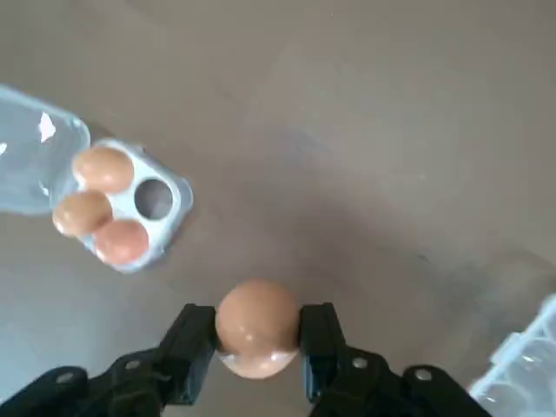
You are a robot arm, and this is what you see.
how far away is the spot at (221, 286) from the camera in this shot
Answer in a sentence.
The spot at (221, 286) is at a depth of 13.3 inches.

Looking at this photo, is the spot at (164, 197) farther from the camera than the egg seen at (256, 327)? Return a boolean.
True

How far back from the lens is the spot at (430, 161)? Answer in a sentence.
From the lens, the spot at (430, 161) is about 11.4 inches away.

What is the distance between the camera and the spot at (334, 158)? Answer in a sentence.
Relative to the camera, the spot at (334, 158) sits at a depth of 12.0 inches.

So how far away from us is the spot at (354, 148) in this picture? Answer in a sentence.
The camera depth at the spot at (354, 148) is 11.8 inches.

Compute the depth of the spot at (190, 123) in camera coordinates. Answer in a sentence.
The camera depth at the spot at (190, 123) is 12.8 inches.

What's the range from the camera to the spot at (118, 166)? Answer in a sentence.
The spot at (118, 166) has a depth from the camera of 11.7 inches.

